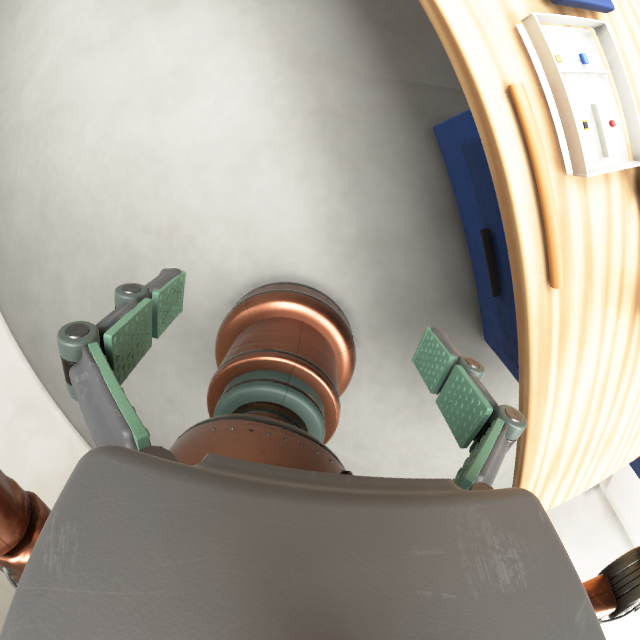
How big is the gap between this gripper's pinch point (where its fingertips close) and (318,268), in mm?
981

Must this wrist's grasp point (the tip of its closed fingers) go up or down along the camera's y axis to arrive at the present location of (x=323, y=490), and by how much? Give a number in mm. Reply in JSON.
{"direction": "down", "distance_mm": 29}

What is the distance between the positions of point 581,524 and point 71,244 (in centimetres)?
367.3

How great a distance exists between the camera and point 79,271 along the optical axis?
1.159m

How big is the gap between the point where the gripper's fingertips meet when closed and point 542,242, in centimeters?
37.3

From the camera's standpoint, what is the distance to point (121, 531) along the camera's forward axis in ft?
0.089

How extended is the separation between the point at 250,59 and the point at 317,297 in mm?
908

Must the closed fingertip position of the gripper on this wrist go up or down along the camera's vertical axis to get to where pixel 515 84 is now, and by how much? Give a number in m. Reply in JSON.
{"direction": "up", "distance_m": 0.280}

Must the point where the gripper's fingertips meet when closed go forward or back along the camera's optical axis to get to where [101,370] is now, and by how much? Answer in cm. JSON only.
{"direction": "back", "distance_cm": 9.7}

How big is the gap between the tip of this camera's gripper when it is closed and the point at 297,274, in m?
0.993

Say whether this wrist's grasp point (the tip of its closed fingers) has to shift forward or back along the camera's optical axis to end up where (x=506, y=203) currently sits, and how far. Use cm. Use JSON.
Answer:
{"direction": "forward", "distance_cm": 17.4}

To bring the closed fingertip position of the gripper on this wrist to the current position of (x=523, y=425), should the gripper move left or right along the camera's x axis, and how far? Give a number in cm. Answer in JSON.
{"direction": "right", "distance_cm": 9.0}

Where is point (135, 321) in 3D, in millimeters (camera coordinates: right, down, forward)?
(-71, 1, 105)

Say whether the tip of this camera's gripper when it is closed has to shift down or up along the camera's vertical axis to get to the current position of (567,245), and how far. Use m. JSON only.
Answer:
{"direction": "up", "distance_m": 0.107}

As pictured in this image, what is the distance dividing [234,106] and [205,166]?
9.59 inches

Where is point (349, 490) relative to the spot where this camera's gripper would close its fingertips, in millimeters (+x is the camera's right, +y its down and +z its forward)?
(13, 30, -122)

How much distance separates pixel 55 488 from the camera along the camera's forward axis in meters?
1.288

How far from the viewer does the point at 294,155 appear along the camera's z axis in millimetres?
963

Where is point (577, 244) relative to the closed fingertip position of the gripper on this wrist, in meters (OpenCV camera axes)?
(0.386, -0.110, 0.168)

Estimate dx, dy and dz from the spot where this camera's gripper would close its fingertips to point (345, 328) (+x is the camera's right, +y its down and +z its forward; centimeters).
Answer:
(9.4, 3.0, 88.4)
